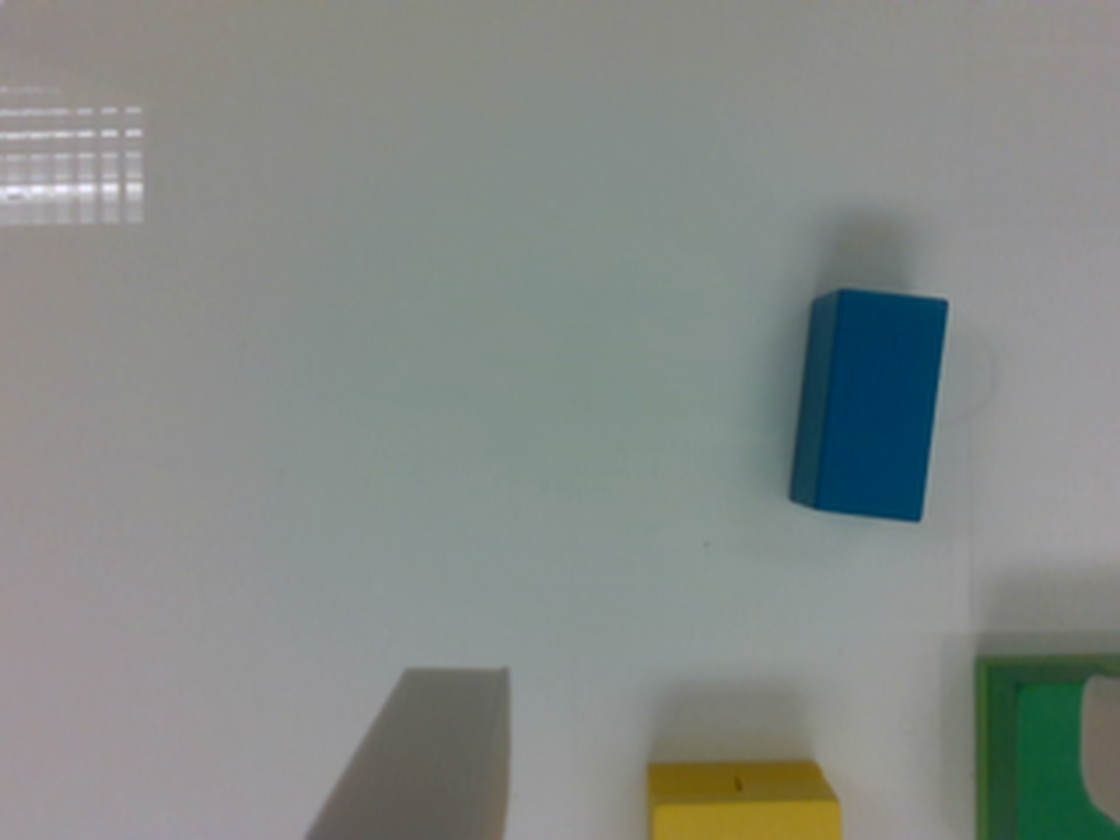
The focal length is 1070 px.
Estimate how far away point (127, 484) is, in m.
0.317
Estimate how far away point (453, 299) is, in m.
0.315
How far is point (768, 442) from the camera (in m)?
0.315
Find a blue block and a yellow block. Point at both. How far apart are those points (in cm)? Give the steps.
Blue block: pixel (873, 358), depth ≈ 28.9 cm
Yellow block: pixel (698, 799), depth ≈ 29.2 cm
Offset across the image ≈ 12.8 cm
Depth offset = 29.2 − 28.9 = 0.3 cm
Total distance = √(offset across the image² + depth offset²) = √(12.8² + 0.3²) = 12.8 cm
